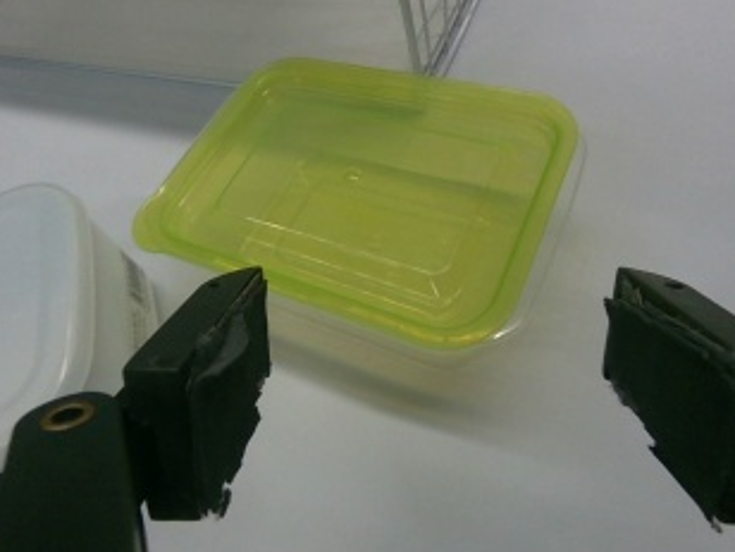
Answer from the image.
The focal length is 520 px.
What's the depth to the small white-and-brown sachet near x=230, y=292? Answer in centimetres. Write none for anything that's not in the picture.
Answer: none
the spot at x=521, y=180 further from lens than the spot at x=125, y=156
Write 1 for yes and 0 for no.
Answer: 0
